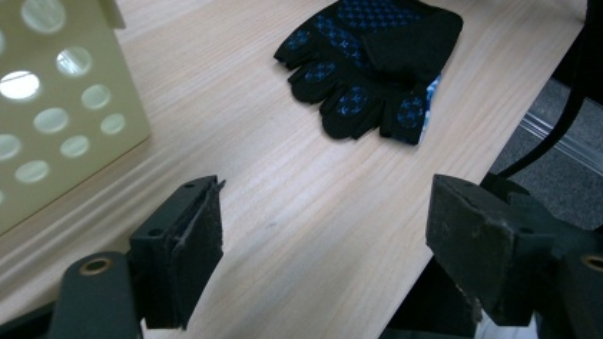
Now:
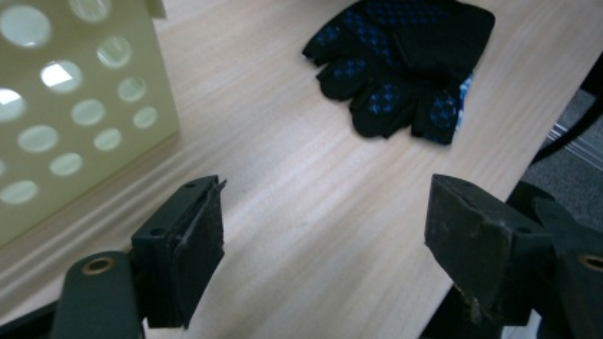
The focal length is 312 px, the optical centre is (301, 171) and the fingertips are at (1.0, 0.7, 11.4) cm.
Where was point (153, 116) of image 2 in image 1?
[122, 123]
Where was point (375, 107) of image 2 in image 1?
[344, 109]
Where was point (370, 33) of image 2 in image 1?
[340, 37]
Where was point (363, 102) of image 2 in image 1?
[332, 104]
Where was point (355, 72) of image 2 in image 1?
[326, 75]
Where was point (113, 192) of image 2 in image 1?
[85, 198]
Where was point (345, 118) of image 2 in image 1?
[316, 120]
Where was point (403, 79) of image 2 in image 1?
[371, 81]
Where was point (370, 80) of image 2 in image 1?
[339, 82]
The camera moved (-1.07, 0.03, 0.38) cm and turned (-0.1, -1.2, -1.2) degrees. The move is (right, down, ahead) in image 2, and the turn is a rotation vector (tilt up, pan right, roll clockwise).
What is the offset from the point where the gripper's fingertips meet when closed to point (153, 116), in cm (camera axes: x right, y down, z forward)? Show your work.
Same point in image 1: (122, 123)
Lens distortion: small, but the shift is too small to rely on once the turn is undone
Depth by eye ≈ 11.9 cm
Right of the camera = (x - centre x) * depth / focal length = (153 - 301) * 11.9 / 312 = -5.6 cm
Down from the camera = (y - centre y) * depth / focal length = (116 - 171) * 11.9 / 312 = -2.1 cm
From the fingertips = (right, down, depth) - fingertips = (-5.6, -2.1, 11.9) - (1.0, 0.7, 11.4) = (-6.6, -2.8, 0.5) cm
Is that point where the fingertips would close? no
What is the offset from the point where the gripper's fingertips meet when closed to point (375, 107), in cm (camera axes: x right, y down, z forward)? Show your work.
Same point in image 1: (344, 109)
Lens distortion: small
Corrected for the turn = (344, 109) rotated by (0.1, 1.2, 1.2) degrees = (352, 109)
Parallax in x = 352 - 375 = -23 px
Pixels from centre = 352 - 301 = 51 px
Depth = (focal length * move right - pixels from centre * move ahead) / parallax = (312 * (-1.07) - 51 * 0.38) / (-23) = (-333.84 - 19.38) / (-23) = -353.22 / (-23) = 15.4 cm
Right of the camera = (x - centre x) * depth / focal length = (375 - 301) * 15.4 / 312 = 3.7 cm
Down from the camera = (y - centre y) * depth / focal length = (107 - 171) * 15.4 / 312 = -3.2 cm
From the fingertips = (right, down, depth) - fingertips = (3.7, -3.2, 15.4) - (1.0, 0.7, 11.4) = (2.7, -3.9, 4.0) cm
Is that point where the fingertips would close? no
